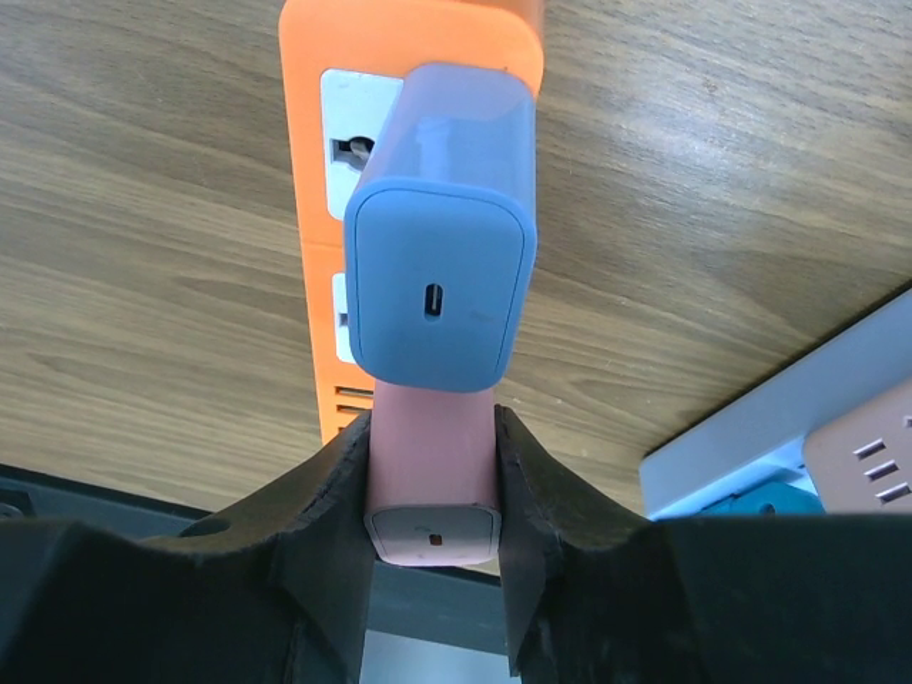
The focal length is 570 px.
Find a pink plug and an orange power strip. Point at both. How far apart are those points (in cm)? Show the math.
Pink plug: at (432, 513), depth ≈ 11.4 cm
Orange power strip: at (362, 36), depth ≈ 9.8 cm
Difference in the image plane ≈ 8.9 cm
Depth difference = 11.4 − 9.8 = 1.6 cm
Straight-line distance = √(difference in the image plane² + depth difference²) = √(8.9² + 1.6²) = 9.0 cm
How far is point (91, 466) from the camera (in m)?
0.293
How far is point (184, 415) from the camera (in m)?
0.249
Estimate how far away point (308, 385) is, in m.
0.224
